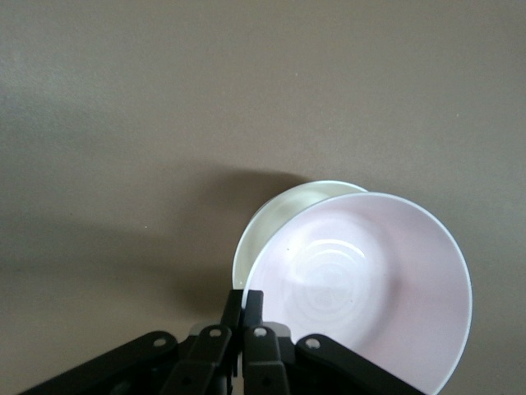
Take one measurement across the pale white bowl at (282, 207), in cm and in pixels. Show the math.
Actual size ≈ 9.6 cm
Edges: (233, 261), (336, 181)
Size in pixels = √((336 - 233)² + (261 - 181)²) = 130 px
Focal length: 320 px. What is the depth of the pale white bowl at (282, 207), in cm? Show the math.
Distance = focal length × actual size / size in pixels = 320 × 9.6 / 130 = 23.6 cm
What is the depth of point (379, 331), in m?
0.191
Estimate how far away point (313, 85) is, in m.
0.227
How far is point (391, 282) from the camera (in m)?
0.192
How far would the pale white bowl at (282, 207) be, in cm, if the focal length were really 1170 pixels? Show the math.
Distance = focal length × actual size / size in pixels = 1170 × 9.6 / 130 = 86.4 cm
